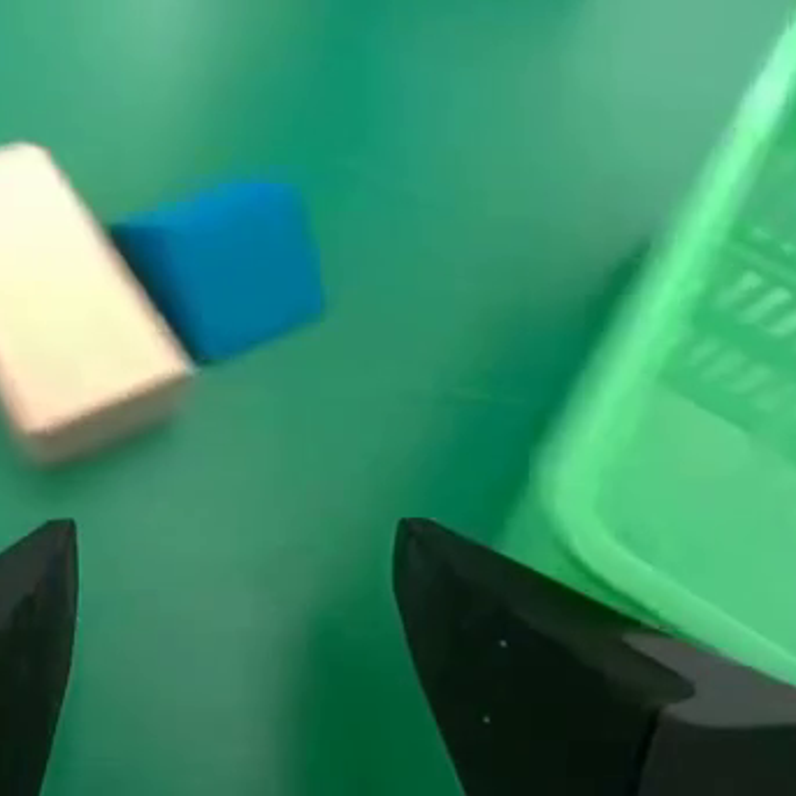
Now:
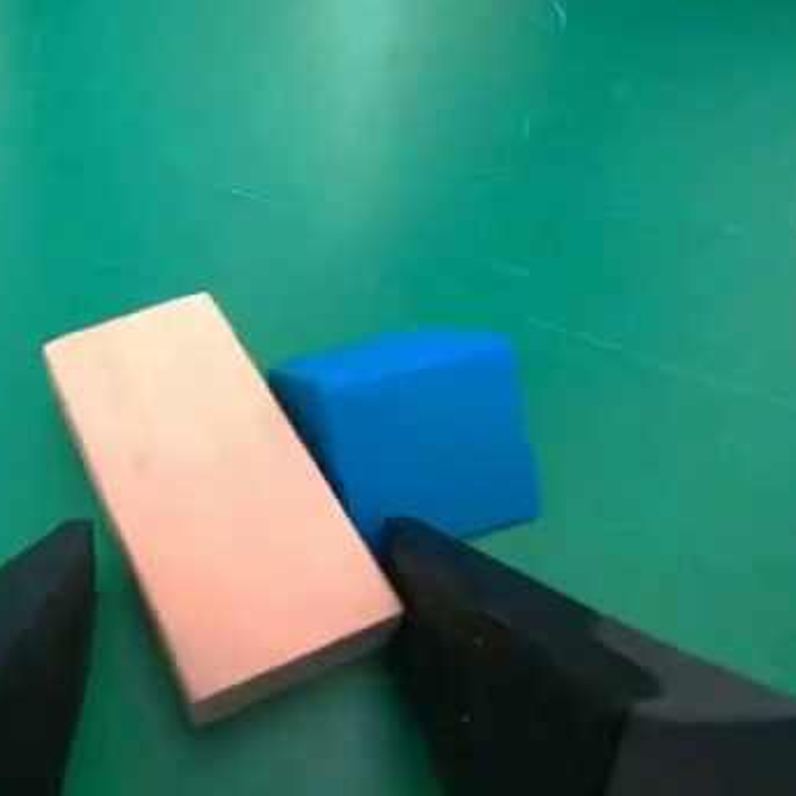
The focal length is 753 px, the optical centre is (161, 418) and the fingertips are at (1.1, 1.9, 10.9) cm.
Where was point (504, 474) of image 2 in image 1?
[297, 288]
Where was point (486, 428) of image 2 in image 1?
[282, 250]
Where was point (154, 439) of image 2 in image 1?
out of view
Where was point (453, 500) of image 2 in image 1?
[258, 310]
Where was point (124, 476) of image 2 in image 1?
out of view
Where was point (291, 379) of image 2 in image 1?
[127, 228]
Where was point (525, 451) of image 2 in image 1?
[312, 268]
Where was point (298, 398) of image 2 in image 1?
[132, 241]
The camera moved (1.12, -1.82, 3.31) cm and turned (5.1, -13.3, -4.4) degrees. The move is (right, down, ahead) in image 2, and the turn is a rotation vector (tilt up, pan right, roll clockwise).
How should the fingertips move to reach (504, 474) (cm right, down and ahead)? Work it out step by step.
Match in image 1: (297, 288)
Lens distortion: small
Without the rotation = (297, 288) rotated by (-5.1, 13.3, 4.4) degrees = (494, 368)
Disparity in y = 368 − 474 = -106 px
Pixels from centre = 368 − 418 = -50 px
Depth = (focal length × move down − pixels from centre × move ahead) / disparity = (753 × (-1.82) − (-50) × 3.31) / (-106) = (-1370.46 − (-165.5)) / (-106) = -1204.96 / (-106) = 11.4 cm
Right of the camera = (x − centre x) × depth / focal length = (504 − 161) × 11.4 / 753 = 5.2 cm
Down from the camera = (y − centre y) × depth / focal length = (474 − 418) × 11.4 / 753 = 0.8 cm
Offset = (right, down, depth) − fingertips = (5.2, 0.8, 11.4) − (1.1, 1.9, 10.9) = (4.1, -1.1, 0.5) cm
Between the fingers? maybe
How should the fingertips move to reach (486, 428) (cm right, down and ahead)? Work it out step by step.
Match in image 1: (282, 250)
Lens distortion: small
Without the rotation = (282, 250) rotated by (-5.1, 13.3, 4.4) degrees = (479, 327)
Disparity in y = 327 − 428 = -101 px
Pixels from centre = 327 − 418 = -91 px
Depth = (focal length × move down − pixels from centre × move ahead) / disparity = (753 × (-1.82) − (-91) × 3.31) / (-101) = (-1370.46 − (-301.21)) / (-101) = -1069.25 / (-101) = 10.6 cm
Right of the camera = (x − centre x) × depth / focal length = (486 − 161) × 10.6 / 753 = 4.6 cm
Down from the camera = (y − centre y) × depth / focal length = (428 − 418) × 10.6 / 753 = 0.1 cm
Offset = (right, down, depth) − fingertips = (4.6, 0.1, 10.6) − (1.1, 1.9, 10.9) = (3.5, -1.8, -0.3) cm
Between the fingers? maybe
